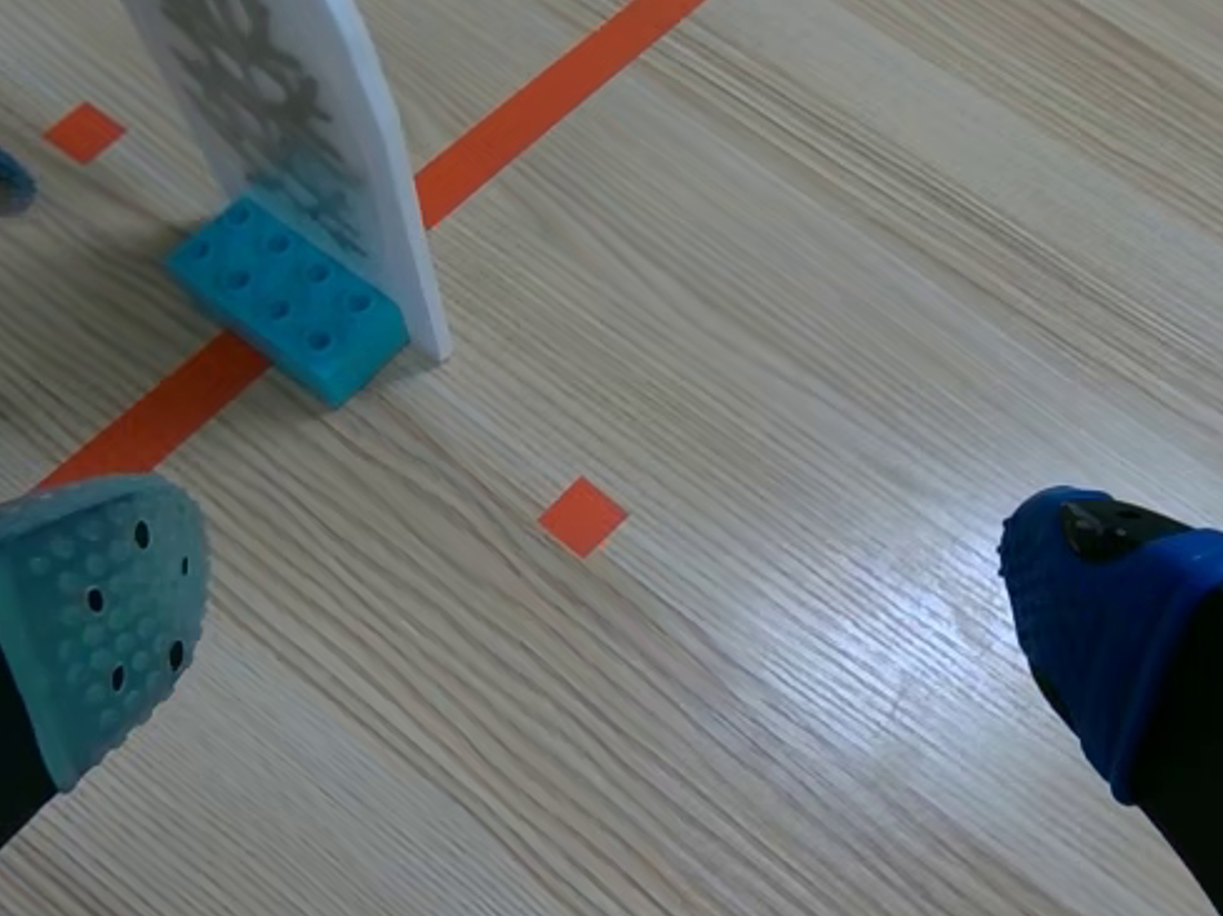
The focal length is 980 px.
Query: need width of the small orange square @ [583, 514]
Result: Roughly 0.019 m
Query: The small orange square @ [583, 514] is how far from the camera?
Result: Roughly 0.298 m
